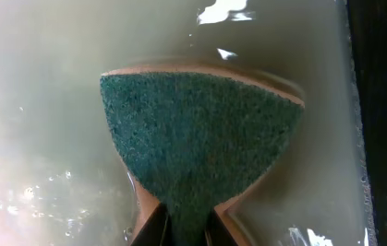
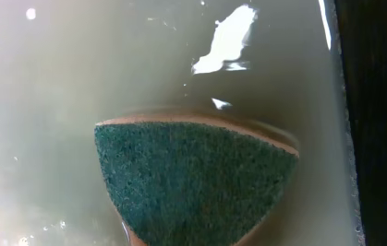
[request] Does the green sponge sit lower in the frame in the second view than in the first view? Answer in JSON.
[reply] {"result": "yes"}
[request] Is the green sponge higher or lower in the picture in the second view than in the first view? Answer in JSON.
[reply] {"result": "lower"}
